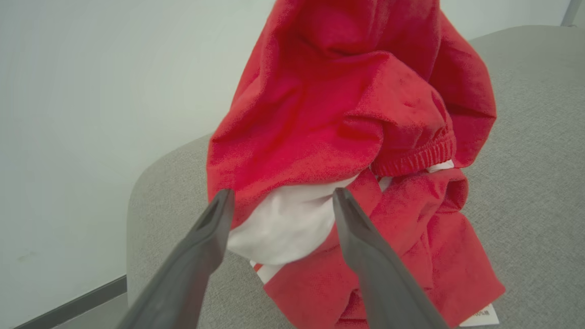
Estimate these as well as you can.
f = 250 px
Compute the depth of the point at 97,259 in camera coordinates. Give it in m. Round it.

0.51 m

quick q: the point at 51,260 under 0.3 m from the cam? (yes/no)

no

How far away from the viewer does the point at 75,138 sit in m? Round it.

0.39 m

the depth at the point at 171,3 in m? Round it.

0.36 m

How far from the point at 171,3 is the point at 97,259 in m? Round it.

0.52 m

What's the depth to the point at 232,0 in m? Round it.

0.39 m

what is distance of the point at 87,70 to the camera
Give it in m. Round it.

0.36 m

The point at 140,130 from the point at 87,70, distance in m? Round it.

0.11 m

